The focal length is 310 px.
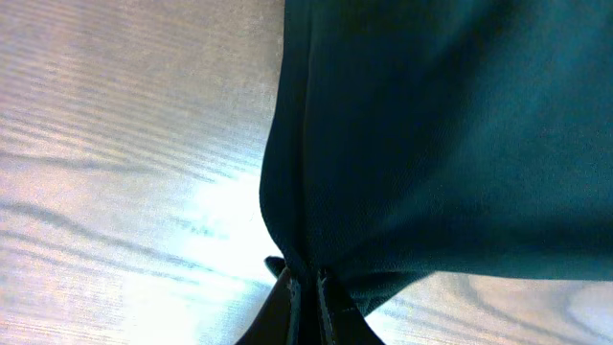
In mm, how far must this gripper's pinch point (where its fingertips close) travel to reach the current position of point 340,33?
157

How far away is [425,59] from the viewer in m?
0.202

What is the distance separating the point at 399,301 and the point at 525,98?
18.7cm

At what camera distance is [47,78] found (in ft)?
0.759

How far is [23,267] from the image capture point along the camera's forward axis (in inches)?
10.05

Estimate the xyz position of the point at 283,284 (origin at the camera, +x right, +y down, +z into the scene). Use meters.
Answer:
(-0.006, 0.028, 0.078)

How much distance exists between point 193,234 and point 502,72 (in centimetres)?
25.5

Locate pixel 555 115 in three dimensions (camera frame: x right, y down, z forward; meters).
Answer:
(0.173, -0.040, 0.216)

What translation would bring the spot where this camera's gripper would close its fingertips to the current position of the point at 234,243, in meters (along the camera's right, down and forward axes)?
(-0.061, 0.025, 0.162)

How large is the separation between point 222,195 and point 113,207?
0.089 meters

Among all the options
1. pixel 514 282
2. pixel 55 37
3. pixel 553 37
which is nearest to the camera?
pixel 553 37

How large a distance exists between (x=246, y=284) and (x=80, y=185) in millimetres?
155

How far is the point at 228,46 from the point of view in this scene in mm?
231

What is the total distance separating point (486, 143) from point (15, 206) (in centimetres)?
36.3

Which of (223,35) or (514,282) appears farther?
(514,282)

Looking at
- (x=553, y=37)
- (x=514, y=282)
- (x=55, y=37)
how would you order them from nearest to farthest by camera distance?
(x=553, y=37), (x=55, y=37), (x=514, y=282)

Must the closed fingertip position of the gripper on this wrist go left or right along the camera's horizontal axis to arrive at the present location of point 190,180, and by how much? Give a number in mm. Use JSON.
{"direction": "left", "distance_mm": 93}

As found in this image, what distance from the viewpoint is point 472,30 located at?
0.198 meters

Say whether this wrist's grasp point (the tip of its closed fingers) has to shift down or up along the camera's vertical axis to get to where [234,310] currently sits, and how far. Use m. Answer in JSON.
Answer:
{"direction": "down", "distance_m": 0.085}

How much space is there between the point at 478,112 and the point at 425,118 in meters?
0.035

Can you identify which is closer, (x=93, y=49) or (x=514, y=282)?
(x=93, y=49)

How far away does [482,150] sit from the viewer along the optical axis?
0.216m

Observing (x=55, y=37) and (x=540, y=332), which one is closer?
(x=55, y=37)

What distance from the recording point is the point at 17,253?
0.253 meters

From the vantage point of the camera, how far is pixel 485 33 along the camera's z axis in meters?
0.197

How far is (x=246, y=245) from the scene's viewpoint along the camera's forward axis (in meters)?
0.258

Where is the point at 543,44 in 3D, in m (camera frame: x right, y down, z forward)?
(0.153, -0.084, 0.201)
